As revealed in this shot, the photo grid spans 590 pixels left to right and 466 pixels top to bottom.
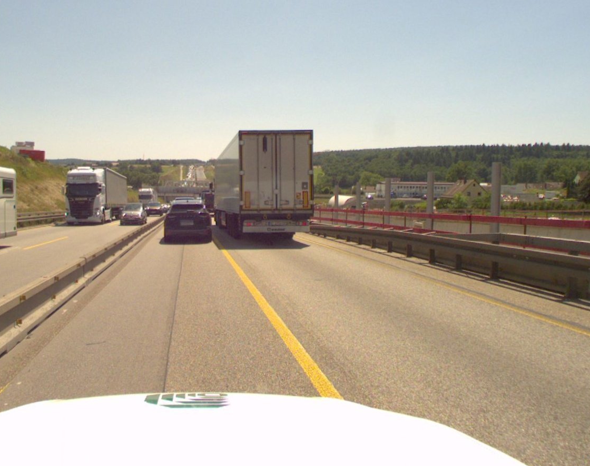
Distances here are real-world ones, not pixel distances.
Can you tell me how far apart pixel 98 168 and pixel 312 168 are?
22840 millimetres

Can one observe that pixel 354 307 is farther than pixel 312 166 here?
No

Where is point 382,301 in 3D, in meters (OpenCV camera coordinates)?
(1.19, 0.99, 8.16)

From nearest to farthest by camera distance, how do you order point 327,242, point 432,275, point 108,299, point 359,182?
point 108,299 → point 432,275 → point 327,242 → point 359,182

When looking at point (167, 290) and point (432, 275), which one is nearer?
point (167, 290)

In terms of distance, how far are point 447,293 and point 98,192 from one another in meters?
28.6

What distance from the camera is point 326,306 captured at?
7589mm

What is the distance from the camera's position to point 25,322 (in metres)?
5.40

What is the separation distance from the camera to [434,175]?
25.0m

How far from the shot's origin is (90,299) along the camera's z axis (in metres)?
7.55

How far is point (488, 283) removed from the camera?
1031 centimetres

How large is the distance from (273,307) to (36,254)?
31.1 ft

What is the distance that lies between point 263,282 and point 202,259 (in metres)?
3.97

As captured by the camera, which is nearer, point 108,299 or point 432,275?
point 108,299

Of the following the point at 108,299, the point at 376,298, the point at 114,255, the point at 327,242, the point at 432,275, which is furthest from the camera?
the point at 327,242

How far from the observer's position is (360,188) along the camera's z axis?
34851 millimetres

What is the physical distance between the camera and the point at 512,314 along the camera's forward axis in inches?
299

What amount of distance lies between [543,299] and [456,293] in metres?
1.15

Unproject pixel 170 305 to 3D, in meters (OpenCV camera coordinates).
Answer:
(-1.82, 1.03, 7.22)

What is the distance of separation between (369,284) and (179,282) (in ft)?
11.2

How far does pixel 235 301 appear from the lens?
777cm

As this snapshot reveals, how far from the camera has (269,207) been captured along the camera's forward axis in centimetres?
1778

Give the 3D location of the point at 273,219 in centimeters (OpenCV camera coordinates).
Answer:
(-106, -58, 2138)
